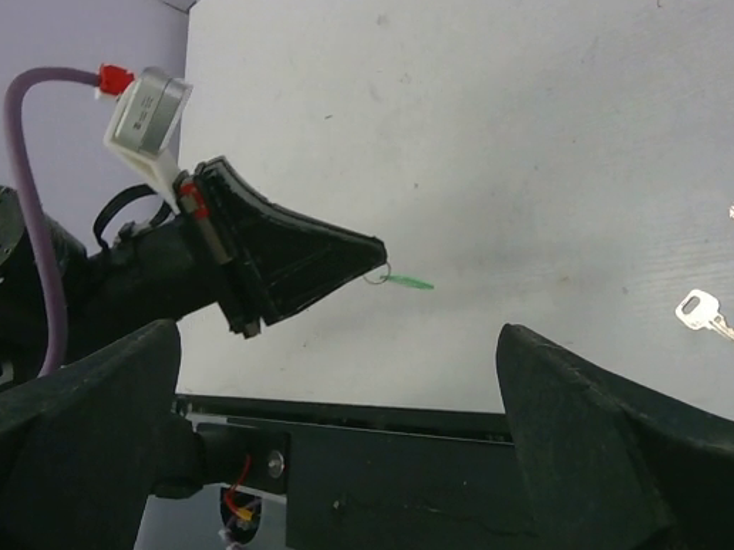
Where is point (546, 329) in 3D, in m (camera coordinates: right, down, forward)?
(0.144, 0.043, 0.455)

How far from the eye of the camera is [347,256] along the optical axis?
0.351m

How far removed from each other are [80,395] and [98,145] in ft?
3.120

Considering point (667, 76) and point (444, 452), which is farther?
point (444, 452)

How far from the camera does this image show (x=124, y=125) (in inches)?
10.89

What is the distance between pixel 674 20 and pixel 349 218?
355mm

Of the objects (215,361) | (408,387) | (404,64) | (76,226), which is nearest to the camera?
(408,387)

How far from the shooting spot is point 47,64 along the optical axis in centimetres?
86.8

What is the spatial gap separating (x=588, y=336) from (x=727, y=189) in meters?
0.138

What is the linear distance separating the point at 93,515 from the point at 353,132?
59.0 cm

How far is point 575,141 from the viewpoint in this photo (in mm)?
458

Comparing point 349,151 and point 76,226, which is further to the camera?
point 76,226

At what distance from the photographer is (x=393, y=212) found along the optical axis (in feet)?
1.926

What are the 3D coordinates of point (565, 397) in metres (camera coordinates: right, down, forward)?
(0.036, 0.022, 0.104)

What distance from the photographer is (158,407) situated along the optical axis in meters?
0.129

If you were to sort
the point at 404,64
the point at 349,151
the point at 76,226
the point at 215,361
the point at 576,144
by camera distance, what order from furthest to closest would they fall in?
1. the point at 76,226
2. the point at 215,361
3. the point at 349,151
4. the point at 404,64
5. the point at 576,144

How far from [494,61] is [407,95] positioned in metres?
0.106

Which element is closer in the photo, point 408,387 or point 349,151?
point 408,387

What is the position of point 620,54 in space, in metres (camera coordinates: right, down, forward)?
(0.200, -0.174, 0.439)

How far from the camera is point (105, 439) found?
3.95 inches

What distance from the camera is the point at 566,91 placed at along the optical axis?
1.536 ft

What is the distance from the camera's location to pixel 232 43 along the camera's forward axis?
882 millimetres

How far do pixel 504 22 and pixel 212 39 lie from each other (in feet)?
1.946
